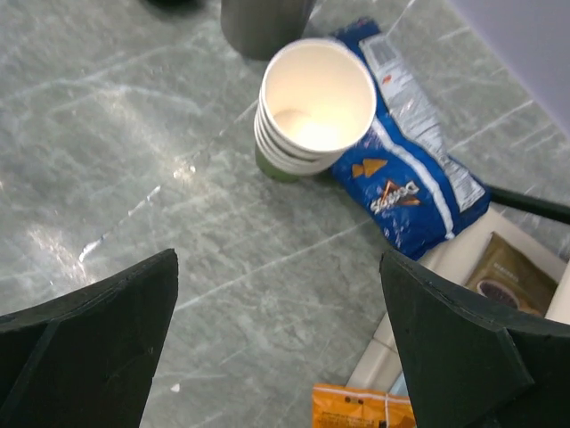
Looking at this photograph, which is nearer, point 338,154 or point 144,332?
point 144,332

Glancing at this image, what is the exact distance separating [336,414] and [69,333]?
0.347 metres

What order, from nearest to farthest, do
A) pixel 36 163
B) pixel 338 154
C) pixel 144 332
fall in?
pixel 144 332
pixel 338 154
pixel 36 163

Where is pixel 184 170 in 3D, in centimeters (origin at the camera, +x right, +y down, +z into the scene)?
(-12.5, -4.8, 40.9)

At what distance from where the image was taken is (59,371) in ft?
0.241

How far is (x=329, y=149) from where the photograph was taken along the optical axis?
0.259m

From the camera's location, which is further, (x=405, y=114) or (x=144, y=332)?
(x=405, y=114)

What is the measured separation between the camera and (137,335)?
0.359 feet

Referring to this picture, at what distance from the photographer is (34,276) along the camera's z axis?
1.190 ft

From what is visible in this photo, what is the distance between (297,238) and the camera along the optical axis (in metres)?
0.429

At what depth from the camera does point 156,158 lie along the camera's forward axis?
1.325 feet

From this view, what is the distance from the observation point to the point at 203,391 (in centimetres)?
38.5

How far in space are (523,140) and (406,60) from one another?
217 mm

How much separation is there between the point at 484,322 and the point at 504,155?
1.732 ft

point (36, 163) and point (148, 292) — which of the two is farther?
point (36, 163)

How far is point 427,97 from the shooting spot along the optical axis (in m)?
0.494

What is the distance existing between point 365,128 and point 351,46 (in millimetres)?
202

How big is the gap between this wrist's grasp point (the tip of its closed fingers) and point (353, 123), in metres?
0.178

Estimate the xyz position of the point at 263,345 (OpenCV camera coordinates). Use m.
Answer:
(-0.033, 0.155, 0.405)

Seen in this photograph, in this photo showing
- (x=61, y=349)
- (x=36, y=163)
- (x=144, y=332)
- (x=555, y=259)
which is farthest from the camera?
(x=555, y=259)

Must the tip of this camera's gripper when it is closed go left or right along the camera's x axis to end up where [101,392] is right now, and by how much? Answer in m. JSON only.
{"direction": "left", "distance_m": 0.044}

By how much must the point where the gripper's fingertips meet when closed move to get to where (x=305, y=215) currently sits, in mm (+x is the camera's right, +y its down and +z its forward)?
(22, -14, 285)

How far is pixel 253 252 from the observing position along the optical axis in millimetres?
415

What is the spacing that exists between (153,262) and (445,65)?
0.526 meters

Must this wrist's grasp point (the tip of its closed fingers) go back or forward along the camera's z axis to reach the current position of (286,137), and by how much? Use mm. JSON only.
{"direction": "forward", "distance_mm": 106}

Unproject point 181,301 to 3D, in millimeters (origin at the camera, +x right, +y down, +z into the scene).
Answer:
(-123, 101, 391)

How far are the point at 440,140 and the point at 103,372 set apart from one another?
0.430 metres
